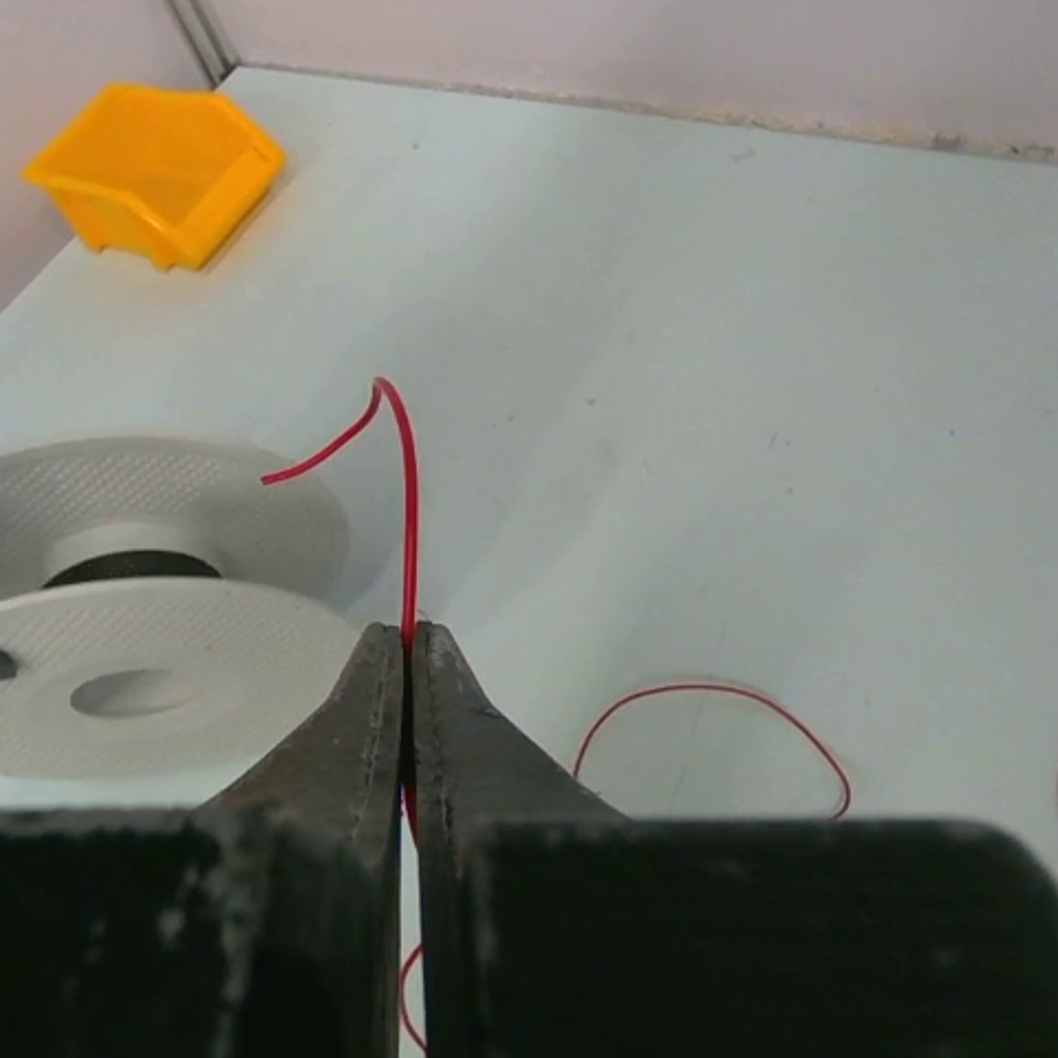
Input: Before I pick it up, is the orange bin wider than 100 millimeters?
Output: Yes
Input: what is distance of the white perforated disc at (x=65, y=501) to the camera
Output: Approximately 380 millimeters.
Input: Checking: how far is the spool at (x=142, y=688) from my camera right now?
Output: It's roughly 379 millimeters from the lens.
